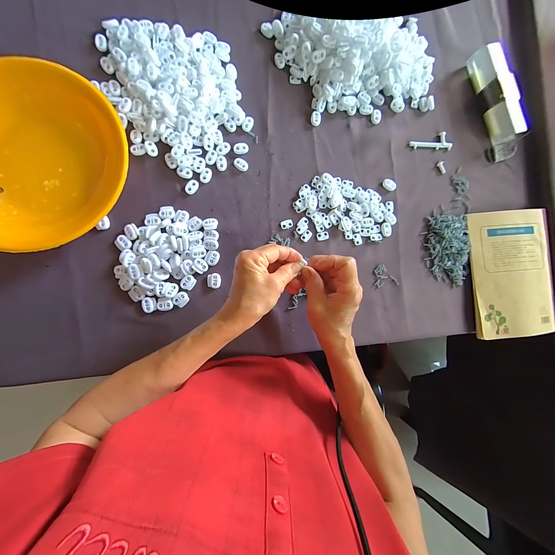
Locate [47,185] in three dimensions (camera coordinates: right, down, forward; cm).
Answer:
(-32.1, -12.8, 33.0)

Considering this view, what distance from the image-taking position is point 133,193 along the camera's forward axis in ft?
1.14

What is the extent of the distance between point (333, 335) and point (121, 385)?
0.23m

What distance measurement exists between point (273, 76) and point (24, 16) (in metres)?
0.37

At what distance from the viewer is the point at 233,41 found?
37.3cm

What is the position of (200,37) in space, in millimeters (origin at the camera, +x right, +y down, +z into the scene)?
(-117, -365, 360)

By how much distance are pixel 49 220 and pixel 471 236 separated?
0.64 metres

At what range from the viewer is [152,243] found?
0.33 meters

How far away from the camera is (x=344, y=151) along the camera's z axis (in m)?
0.39

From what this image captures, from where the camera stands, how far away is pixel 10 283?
32.1 cm

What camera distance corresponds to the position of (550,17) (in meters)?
0.43

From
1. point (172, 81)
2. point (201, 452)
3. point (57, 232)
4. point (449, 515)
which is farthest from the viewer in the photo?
point (449, 515)

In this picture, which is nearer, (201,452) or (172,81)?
(201,452)

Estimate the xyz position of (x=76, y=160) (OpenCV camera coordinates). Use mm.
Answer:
(-284, -165, 335)

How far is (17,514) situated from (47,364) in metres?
0.23

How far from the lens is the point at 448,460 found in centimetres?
59.8

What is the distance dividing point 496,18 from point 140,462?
2.704ft

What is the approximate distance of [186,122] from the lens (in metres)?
0.34

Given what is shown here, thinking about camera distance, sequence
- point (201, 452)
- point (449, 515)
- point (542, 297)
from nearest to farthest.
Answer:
point (201, 452) → point (542, 297) → point (449, 515)

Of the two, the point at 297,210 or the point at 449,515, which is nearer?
the point at 297,210

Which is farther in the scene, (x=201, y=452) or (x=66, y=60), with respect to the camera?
(x=66, y=60)

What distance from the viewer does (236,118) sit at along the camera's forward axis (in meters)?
0.36

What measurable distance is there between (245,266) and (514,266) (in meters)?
0.45
